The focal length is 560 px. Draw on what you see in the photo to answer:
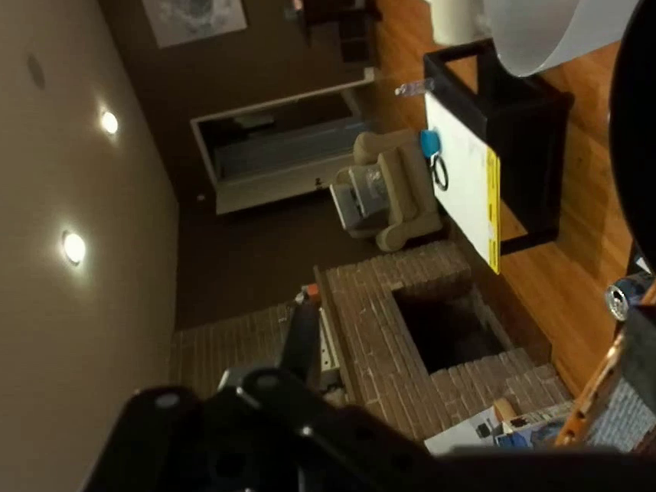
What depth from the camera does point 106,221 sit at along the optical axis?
3.766m

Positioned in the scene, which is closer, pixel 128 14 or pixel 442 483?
pixel 442 483

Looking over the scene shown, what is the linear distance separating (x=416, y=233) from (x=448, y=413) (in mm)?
1645

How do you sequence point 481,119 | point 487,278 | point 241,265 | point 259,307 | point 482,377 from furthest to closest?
1. point 241,265
2. point 259,307
3. point 487,278
4. point 482,377
5. point 481,119

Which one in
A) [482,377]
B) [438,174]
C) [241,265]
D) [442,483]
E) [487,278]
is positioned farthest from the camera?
[241,265]

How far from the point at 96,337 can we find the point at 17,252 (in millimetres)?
721

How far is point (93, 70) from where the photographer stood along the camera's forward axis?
446.4 centimetres

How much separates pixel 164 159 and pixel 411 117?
2576mm

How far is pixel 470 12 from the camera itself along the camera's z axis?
7.283ft

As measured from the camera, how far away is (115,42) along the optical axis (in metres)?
5.372

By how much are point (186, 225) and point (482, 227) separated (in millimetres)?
3545

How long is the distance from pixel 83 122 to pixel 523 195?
2910 mm

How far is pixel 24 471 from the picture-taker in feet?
7.130

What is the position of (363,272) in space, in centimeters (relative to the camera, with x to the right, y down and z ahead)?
(28.1, 21.3, 441.8)

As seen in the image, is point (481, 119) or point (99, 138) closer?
point (481, 119)

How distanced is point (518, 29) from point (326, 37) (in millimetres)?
5438

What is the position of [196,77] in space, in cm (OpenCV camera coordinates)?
(-127.1, -163.7, 559.1)

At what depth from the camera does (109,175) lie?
4.128 metres

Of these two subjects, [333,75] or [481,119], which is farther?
[333,75]

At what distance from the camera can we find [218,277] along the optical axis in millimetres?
4882

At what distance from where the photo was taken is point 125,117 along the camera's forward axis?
4.982m

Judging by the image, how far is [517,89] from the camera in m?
2.801

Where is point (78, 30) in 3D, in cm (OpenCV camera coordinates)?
(-187.5, -162.4, 441.3)
